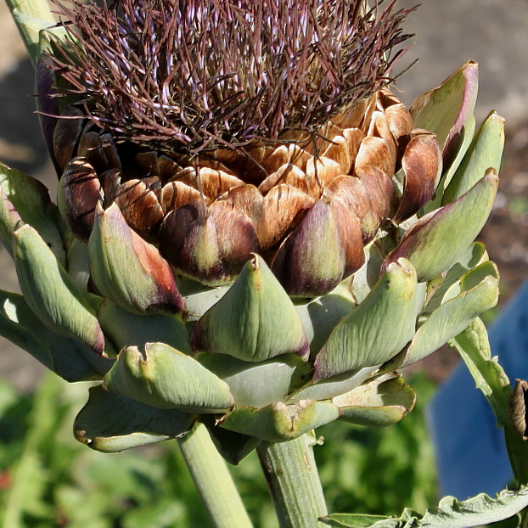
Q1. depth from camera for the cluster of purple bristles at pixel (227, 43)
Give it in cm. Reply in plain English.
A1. Measured from the camera, the cluster of purple bristles at pixel (227, 43) is 26.5 cm away.

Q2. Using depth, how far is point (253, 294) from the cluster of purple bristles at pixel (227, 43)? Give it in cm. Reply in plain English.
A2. The estimated distance from the cluster of purple bristles at pixel (227, 43) to point (253, 294) is 5.5 cm.

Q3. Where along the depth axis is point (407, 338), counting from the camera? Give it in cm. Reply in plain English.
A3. Seen from the camera, point (407, 338) lies at a depth of 25.6 cm.

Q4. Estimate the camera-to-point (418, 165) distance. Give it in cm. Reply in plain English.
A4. In this image, the depth of point (418, 165) is roughly 26.5 cm.

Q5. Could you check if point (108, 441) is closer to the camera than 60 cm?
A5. Yes.

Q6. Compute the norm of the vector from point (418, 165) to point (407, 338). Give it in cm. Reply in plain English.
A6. Taking depth into account, point (418, 165) and point (407, 338) are 3.6 cm apart.

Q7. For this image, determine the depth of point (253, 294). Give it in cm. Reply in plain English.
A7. The camera is separated from point (253, 294) by 24.6 cm.

